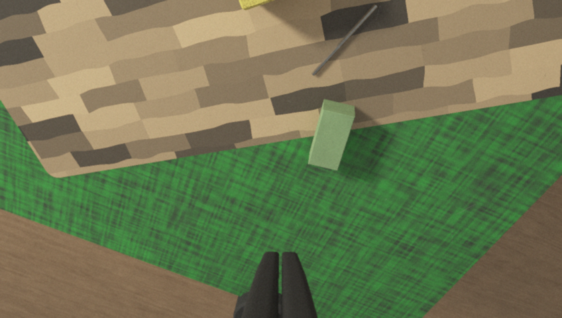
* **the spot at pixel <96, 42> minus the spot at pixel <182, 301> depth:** -143 centimeters.
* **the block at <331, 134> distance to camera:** 41 centimeters.
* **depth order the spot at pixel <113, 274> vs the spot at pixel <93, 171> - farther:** The spot at pixel <113, 274>.
